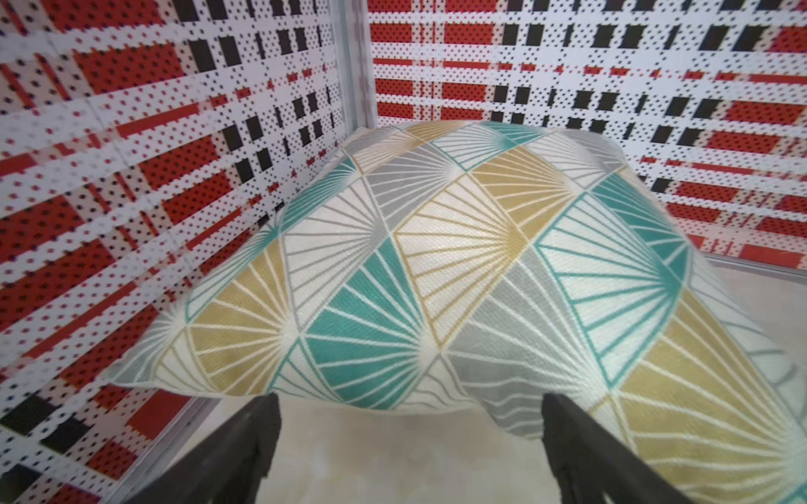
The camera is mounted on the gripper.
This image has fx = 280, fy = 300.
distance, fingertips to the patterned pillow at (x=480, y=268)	8.3 cm
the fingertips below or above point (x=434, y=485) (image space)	above
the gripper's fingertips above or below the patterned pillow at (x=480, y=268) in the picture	below
